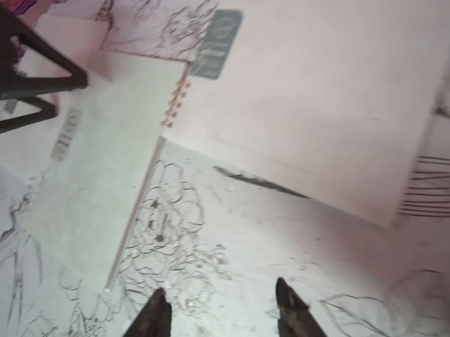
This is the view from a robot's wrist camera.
Q1. Quick check: is the grey label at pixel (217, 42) more than 4 inches away from the fingertips on the gripper, as the crow flies? Format: JSON
A1. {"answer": true}

Q2. Looking at this image, is the leaf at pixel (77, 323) placed to the right or the left of the grey label? Format: JSON
A2. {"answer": "left"}

Q3. With a forward move of 1.3 inches, do the fingertips end up short of where they'd be level with the leaf? Format: JSON
A3. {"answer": true}

Q4. So the gripper's too close to the leaf — which way should it move in the image, up or down? Format: JSON
A4. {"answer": "up"}

